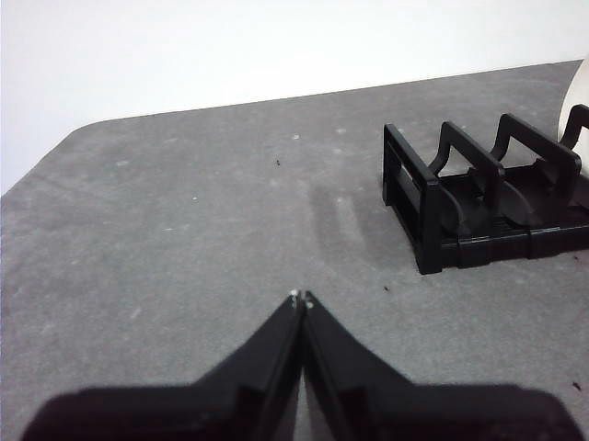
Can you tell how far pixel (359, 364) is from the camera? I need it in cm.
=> 8.6
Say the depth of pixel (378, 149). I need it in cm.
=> 53.6
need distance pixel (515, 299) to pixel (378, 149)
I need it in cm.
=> 29.1
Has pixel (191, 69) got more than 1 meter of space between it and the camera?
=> No
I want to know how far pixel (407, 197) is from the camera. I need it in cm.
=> 35.4
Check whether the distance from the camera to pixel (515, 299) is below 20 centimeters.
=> No
